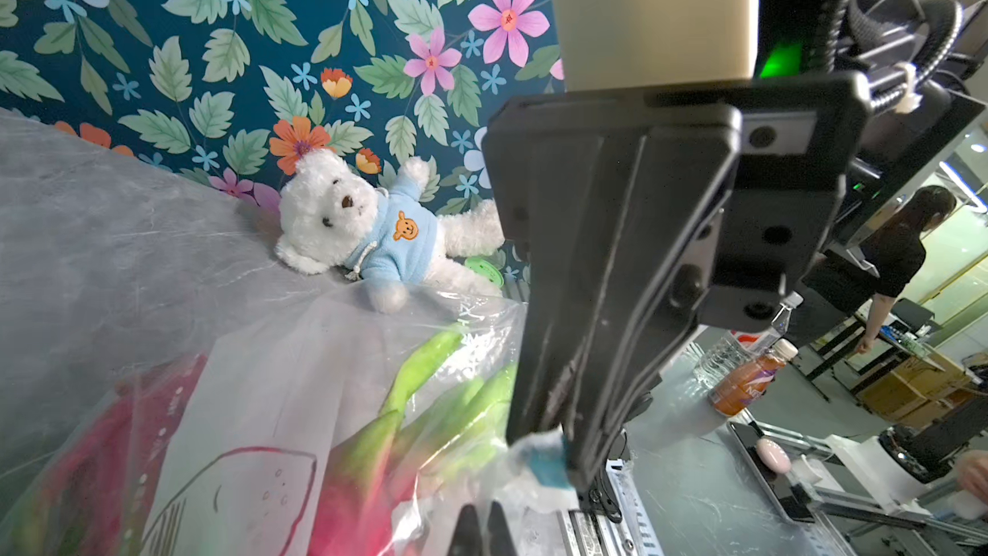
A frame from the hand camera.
Do you know how far the fingertips are from the white teddy bear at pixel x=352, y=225?
[1] 676 millimeters
[2] 426 millimeters
=> [2] 426 millimeters
